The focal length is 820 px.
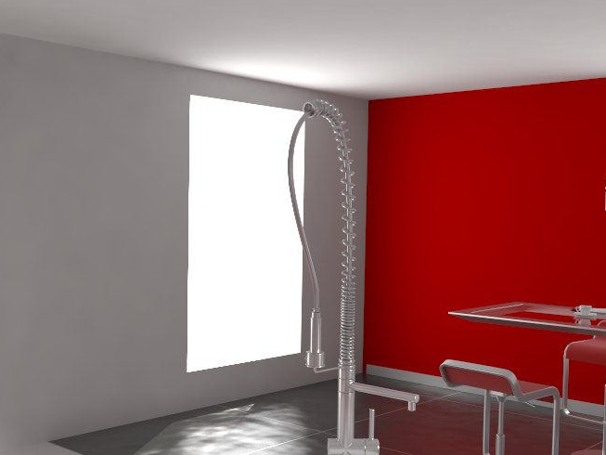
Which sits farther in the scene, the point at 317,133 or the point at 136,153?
the point at 317,133

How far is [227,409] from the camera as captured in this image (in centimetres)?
631

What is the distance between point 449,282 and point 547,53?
2.45m

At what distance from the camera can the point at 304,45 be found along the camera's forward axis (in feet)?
17.4

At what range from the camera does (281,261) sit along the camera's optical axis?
7358 millimetres

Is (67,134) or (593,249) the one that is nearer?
(67,134)

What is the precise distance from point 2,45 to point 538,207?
13.8 feet

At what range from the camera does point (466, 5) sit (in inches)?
166

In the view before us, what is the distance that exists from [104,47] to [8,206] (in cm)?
123

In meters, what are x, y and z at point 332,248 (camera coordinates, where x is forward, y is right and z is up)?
(7.50, 0.27, -0.19)

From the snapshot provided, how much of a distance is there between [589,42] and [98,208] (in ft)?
10.9

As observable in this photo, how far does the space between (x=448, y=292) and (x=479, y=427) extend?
1579 millimetres

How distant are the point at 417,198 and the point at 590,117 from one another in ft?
5.55

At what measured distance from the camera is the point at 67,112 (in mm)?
5413

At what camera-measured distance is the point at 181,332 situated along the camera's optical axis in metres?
6.19

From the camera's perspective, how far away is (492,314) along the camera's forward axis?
450cm

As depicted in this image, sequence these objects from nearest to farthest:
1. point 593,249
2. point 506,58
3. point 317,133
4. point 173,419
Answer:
point 506,58 < point 173,419 < point 593,249 < point 317,133

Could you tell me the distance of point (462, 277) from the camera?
23.5ft

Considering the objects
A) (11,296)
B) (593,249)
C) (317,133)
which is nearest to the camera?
(11,296)

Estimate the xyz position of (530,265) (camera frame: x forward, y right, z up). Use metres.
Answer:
(6.74, 1.86, -0.31)

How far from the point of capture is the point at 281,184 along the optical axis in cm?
735

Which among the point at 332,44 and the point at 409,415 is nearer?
the point at 332,44

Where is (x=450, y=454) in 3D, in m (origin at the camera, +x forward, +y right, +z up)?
(5.25, 0.95, -1.46)
